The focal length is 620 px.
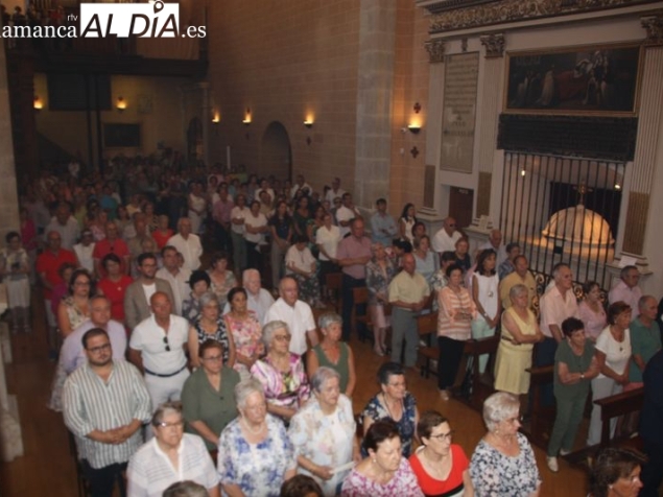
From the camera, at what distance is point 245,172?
18.4 metres

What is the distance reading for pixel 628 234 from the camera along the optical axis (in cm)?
799

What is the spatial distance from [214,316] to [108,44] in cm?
2083

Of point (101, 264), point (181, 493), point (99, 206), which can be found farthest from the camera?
point (99, 206)

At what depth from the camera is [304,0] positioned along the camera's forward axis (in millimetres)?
15191

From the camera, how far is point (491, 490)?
3.76 m

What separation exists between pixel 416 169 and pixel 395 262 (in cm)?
456

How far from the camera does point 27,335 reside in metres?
8.74

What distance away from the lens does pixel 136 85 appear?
956 inches

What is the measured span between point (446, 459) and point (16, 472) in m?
3.91

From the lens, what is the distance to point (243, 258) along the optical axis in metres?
11.5

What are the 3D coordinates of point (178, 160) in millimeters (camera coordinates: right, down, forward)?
(-5612, -3229, 22884)

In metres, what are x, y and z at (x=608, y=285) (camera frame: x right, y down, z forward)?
(3.73, 0.50, 8.30)

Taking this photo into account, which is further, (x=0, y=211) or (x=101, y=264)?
(x=0, y=211)

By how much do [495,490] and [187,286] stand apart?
13.9 feet

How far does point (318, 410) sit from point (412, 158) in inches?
353

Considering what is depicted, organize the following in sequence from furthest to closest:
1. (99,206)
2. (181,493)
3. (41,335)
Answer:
(99,206) → (41,335) → (181,493)

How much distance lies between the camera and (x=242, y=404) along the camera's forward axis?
12.3 feet

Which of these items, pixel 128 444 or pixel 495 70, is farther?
pixel 495 70

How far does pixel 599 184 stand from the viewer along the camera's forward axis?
29.7ft

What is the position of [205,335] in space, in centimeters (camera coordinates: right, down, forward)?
(-107, 74, 528)

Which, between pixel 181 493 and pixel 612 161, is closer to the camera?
pixel 181 493

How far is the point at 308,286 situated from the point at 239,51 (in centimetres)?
1262
